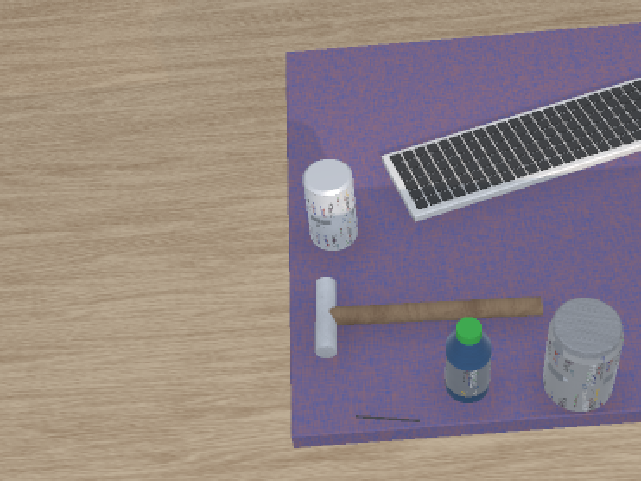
Query: Along the viewing direction, how far away is the jar at [583, 353]?
(A) 194 centimetres
(B) 118 centimetres
Result: B
Query: is the camera less than 230 centimetres away from the hammer at [406, 312]
(A) Yes
(B) No
Result: A
Query: How far is the can at [330, 205] from me, looking through this camera?
(A) 69 centimetres
(B) 139 centimetres
Result: B
Query: Which one is more distant from the lens: the spot at [54, 298] or the keyboard at [531, 147]?
(A) the keyboard at [531, 147]
(B) the spot at [54, 298]
Result: B
Query: What is the distance between the camera and the spot at [548, 346]?
(A) 123 centimetres
(B) 57 centimetres
Result: A
Query: Pick the nearer of the spot at [553, 445] and the spot at [261, 123].
(A) the spot at [553, 445]
(B) the spot at [261, 123]
Result: A
